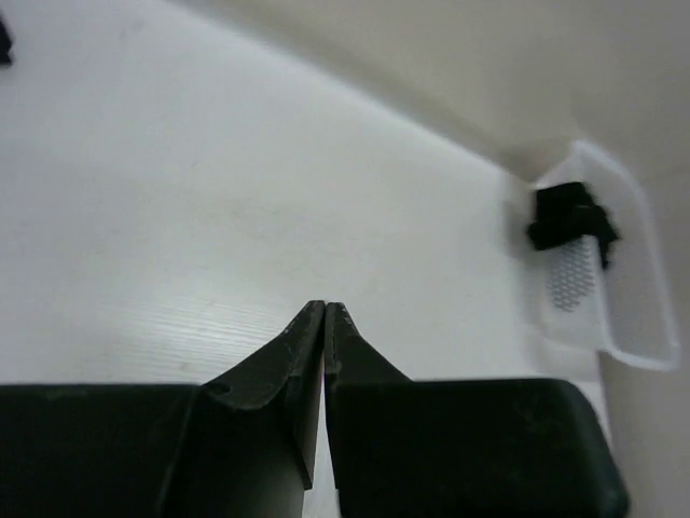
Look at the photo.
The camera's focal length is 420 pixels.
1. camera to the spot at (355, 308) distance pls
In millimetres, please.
about 446 mm
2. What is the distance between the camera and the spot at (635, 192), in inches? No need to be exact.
about 30 in
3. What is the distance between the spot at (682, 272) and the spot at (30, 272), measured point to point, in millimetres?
about 906 mm
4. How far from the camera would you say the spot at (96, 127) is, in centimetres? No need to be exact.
about 34 cm
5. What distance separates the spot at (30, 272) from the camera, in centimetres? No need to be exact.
about 30 cm
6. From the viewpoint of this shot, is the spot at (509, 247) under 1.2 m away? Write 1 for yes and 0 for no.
1
